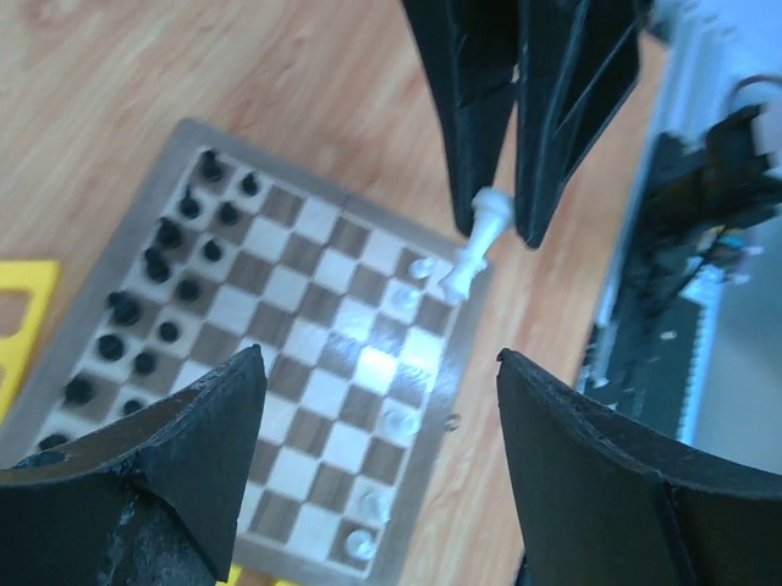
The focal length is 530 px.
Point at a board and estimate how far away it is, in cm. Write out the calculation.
Location: (284, 280)
Opposite edges: (82, 289), (443, 433)
Size in pixels = √((443 - 82)² + (433 - 289)²) = 389 px
Real size ≈ 28.5 cm
Distance from the camera = focal length × real size / size in pixels = 530 × 28.5 / 389 = 38.8 cm
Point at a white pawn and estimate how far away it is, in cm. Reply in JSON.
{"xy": [493, 204], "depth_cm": 18.3}
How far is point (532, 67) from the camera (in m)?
0.158
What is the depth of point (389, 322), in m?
0.425
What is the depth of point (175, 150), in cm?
40.8
